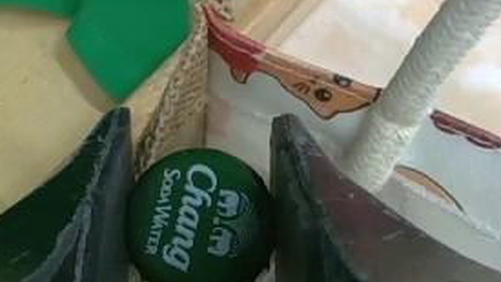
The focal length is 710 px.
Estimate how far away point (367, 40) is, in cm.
32.7
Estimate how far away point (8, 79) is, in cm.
31.7
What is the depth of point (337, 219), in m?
0.09
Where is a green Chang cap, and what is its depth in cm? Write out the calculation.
Position in the image: (199, 204)
Opposite edges: (128, 222), (274, 222)
Size in pixels = 274 - 128 = 146 px
Real size: about 1.8 cm
Distance from the camera = focal length * real size / size in pixels = 710 * 1.8 / 146 = 8.8 cm
